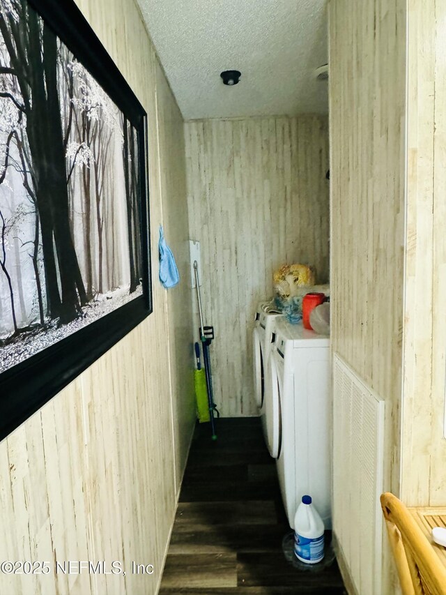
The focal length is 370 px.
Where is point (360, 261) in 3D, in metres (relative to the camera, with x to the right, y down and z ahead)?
(0.53, -0.14, 1.42)

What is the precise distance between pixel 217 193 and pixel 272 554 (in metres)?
2.62

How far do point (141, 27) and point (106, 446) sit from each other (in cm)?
184

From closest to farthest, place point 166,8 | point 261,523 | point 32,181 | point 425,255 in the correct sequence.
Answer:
1. point 32,181
2. point 425,255
3. point 166,8
4. point 261,523

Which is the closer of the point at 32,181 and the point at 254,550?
the point at 32,181

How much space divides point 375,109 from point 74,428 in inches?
51.9

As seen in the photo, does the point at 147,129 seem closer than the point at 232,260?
Yes

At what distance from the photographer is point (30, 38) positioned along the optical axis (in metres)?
0.71

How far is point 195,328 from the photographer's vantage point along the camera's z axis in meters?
3.36

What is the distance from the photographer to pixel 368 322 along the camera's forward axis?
1343mm

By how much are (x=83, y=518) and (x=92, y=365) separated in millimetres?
382

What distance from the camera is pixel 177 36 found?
6.30ft

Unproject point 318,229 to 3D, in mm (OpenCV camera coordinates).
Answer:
(839, -592, 3244)

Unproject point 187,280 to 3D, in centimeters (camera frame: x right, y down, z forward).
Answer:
(-29, -14, 303)

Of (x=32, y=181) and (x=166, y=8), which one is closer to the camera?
(x=32, y=181)

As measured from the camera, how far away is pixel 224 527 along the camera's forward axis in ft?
6.77

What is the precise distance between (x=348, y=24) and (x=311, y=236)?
6.16 ft

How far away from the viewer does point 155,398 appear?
1801 mm

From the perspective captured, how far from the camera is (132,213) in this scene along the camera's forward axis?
56.3 inches

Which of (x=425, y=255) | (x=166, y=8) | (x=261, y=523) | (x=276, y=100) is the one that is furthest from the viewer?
(x=276, y=100)

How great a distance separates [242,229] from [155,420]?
197 centimetres

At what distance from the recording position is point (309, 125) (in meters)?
3.16

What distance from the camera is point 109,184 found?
117 centimetres
